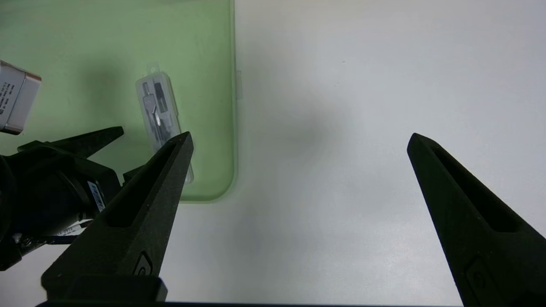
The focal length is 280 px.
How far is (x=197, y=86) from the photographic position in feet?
1.026

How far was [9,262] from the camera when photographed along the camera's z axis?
0.623 ft

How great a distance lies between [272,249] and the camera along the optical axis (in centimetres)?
29.0

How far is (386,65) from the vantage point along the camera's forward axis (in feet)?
0.900

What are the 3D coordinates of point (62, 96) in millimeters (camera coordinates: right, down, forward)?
(-263, -71, 350)

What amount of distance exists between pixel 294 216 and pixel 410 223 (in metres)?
0.111

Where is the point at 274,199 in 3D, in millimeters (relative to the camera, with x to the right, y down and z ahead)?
(1, 47, 292)

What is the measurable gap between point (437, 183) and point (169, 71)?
11.95 inches

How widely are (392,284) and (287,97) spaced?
20.9 cm

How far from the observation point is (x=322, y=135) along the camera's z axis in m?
0.284

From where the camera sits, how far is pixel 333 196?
0.917 feet

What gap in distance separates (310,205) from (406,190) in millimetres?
92

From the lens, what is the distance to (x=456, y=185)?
0.278 feet

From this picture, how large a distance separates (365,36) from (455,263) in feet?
0.824

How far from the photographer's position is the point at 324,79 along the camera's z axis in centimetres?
28.6

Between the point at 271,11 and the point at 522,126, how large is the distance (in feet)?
0.867

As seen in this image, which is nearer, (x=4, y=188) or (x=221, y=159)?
(x=4, y=188)

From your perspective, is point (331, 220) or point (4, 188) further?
point (331, 220)

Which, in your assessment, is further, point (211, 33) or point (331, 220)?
point (211, 33)

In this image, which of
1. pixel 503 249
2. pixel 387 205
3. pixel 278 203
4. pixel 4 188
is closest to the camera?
pixel 503 249

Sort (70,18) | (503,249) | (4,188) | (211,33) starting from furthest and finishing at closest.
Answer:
(70,18), (211,33), (4,188), (503,249)

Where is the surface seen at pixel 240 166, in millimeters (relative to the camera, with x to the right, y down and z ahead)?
(-34, 14, 300)

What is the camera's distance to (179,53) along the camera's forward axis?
0.319 meters
